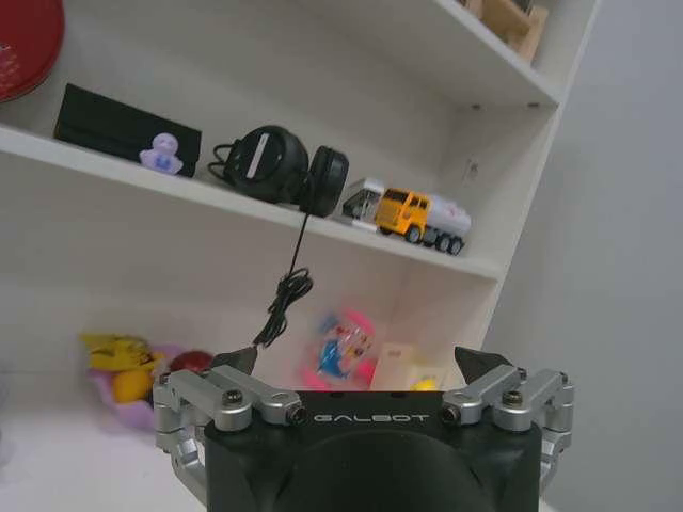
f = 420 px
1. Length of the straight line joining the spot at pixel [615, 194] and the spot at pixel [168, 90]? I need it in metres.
1.050 m
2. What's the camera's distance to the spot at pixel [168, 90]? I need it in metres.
0.616 m
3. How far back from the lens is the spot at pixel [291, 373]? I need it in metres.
0.886 m
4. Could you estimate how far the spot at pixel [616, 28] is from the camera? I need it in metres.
1.095 m
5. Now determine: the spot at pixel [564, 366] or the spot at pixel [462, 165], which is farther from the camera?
The spot at pixel [564, 366]
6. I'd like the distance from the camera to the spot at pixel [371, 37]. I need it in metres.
0.723 m
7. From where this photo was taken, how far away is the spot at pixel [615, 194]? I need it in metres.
1.046 m
